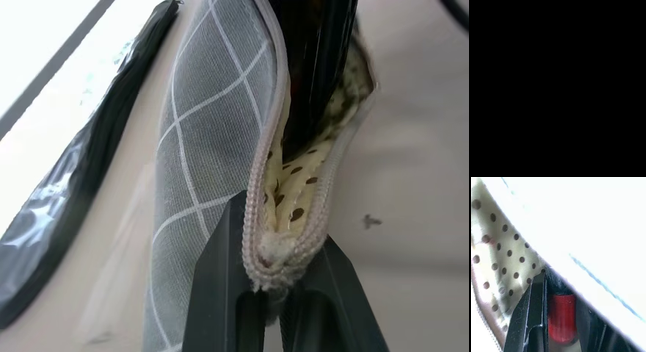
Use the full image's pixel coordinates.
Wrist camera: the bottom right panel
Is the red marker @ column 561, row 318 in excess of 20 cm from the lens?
No
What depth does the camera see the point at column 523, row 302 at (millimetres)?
Depth: 67 mm.
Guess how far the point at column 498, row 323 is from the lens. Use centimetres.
Maybe 9.0 cm.
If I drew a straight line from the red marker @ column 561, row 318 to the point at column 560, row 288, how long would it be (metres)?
Just about 0.017 m.
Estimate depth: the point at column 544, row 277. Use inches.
Around 3.2 in.
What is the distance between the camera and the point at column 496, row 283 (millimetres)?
85 mm or so.
